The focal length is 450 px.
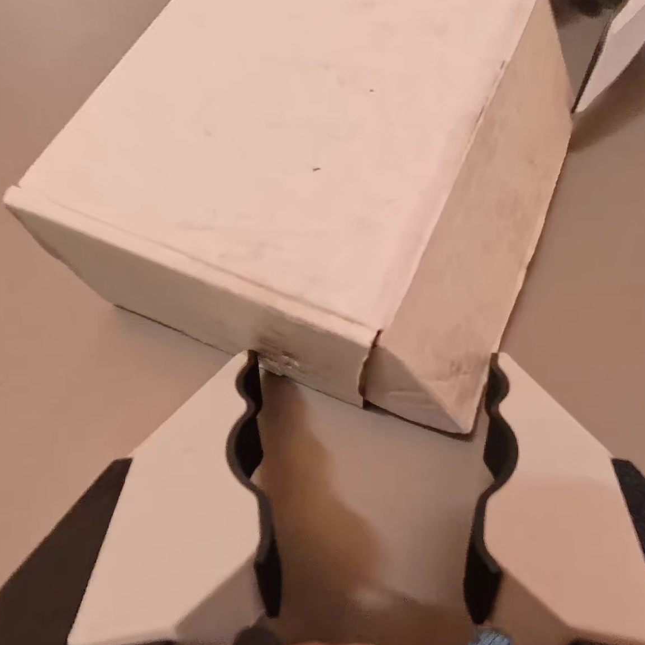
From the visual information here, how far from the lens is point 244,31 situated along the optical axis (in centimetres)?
16.1

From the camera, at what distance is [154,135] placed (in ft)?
0.47

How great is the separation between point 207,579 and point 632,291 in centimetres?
18.4

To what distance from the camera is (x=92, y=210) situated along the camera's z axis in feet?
0.43

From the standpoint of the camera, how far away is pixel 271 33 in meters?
0.16

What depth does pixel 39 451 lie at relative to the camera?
6.20 inches

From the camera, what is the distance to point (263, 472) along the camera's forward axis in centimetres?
14.8

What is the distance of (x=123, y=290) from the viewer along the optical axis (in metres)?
0.16

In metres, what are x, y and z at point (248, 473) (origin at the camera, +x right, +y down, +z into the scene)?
(-0.017, 0.036, 0.103)

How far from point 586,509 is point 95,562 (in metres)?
0.08

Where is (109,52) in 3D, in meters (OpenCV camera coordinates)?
(-0.095, -0.120, 0.248)

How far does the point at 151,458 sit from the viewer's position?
92mm

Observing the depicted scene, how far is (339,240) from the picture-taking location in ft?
0.40

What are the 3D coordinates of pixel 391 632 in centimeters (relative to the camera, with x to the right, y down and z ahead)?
(2.1, 9.5, 12.1)
